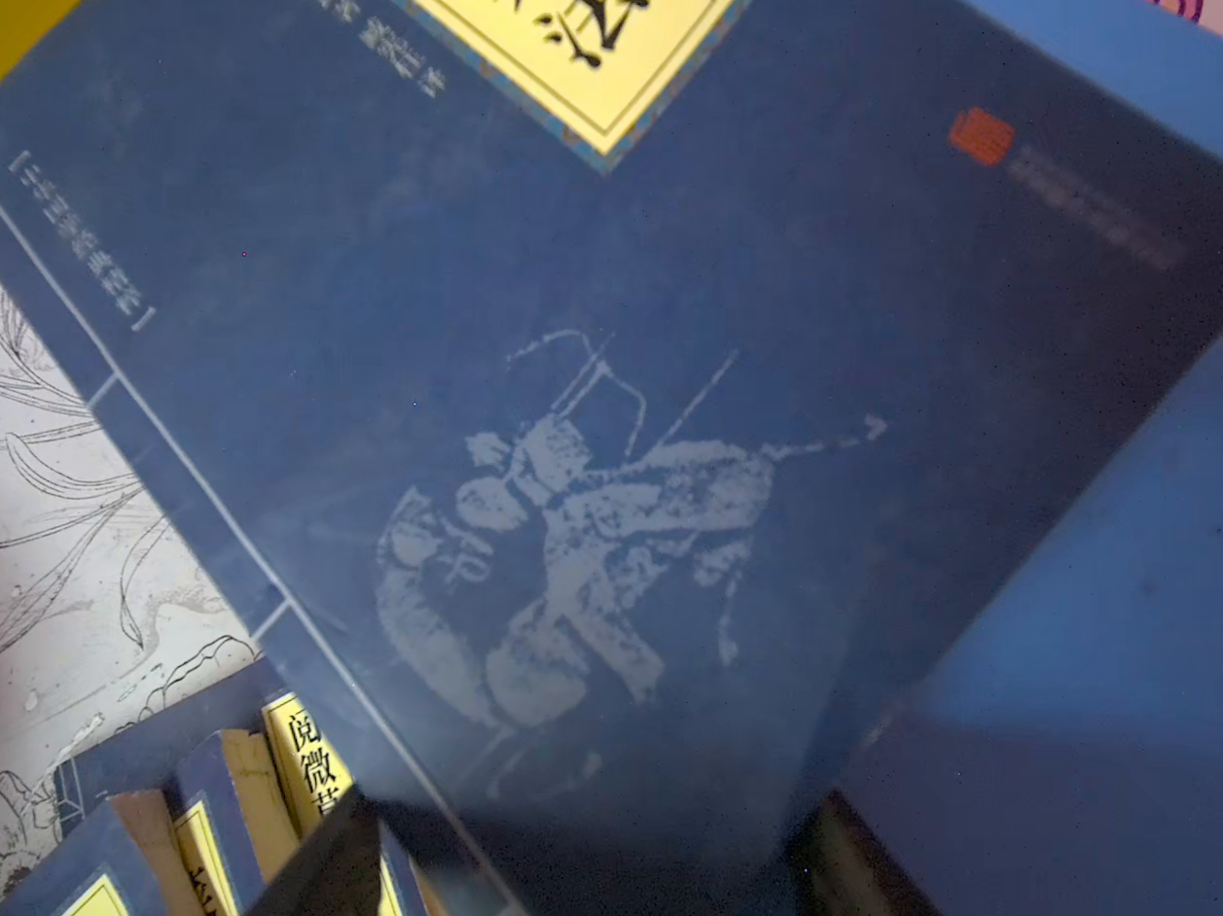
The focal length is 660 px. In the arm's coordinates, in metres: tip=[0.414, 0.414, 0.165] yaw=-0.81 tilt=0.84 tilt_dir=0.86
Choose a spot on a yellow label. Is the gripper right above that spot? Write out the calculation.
Yellow label: pixel (597, 84)
Spot straight below the gripper: (576, 815)
Error right in the image ≈ 0.007 m
Error up in the image ≈ 0.096 m
Image right, in the arm's axes = (cos(yaw), sin(yaw)) = (cos(-0.81), sin(-0.81)) = (0.689, -0.724)
Image up, in the arm's axes = (-sin(yaw), cos(yaw)) = (0.724, 0.689)
Move = error right × image right + error up × image up = 0.007 × (0.689, -0.724) + 0.096 × (0.724, 0.689) = (0.074, 0.061) m
New position = tip + move = (0.414, 0.414) + (0.074, 0.061) = (0.488, 0.475) m
Distance to move = √(0.074² + 0.061²) = 0.096 m
Lined up (within 0.02 m)? 0.096 ≥ 0.02, so no
